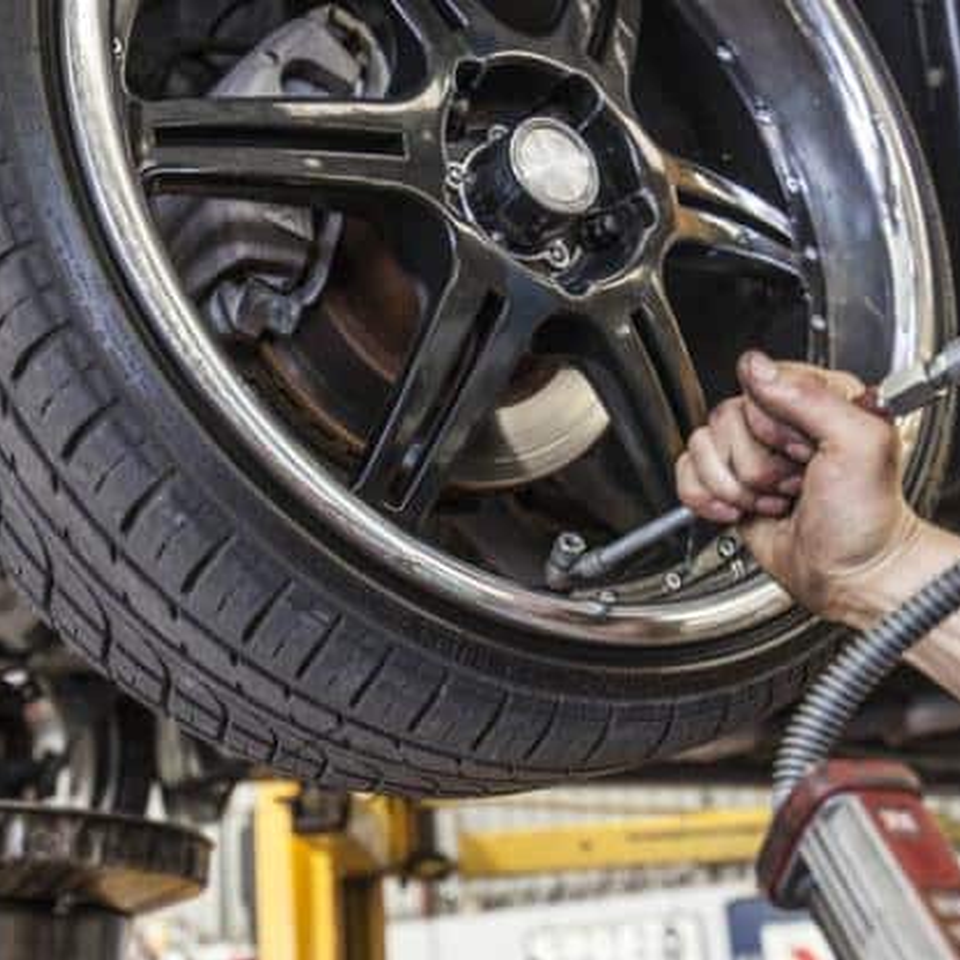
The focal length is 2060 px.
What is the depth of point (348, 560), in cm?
93.3
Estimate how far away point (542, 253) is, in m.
1.05
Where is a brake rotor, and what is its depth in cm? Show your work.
Pixel: (373, 366)
Edges: (304, 320), (586, 449)
Size in the image = √((586 - 304)² + (449 - 320)²) = 310 px
Real size ≈ 16.7 cm
Distance = focal length · real size / size in the image = 2060 · 16.7 / 310 = 111.0 cm
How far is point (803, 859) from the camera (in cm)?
90.4
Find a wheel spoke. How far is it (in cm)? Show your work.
Pixel: (278, 146)
Edges: (139, 144), (436, 174)
Size in the image = √((436 - 139)² + (174 - 144)²) = 299 px
Real size ≈ 14.2 cm
Distance = focal length · real size / size in the image = 2060 · 14.2 / 299 = 97.8 cm
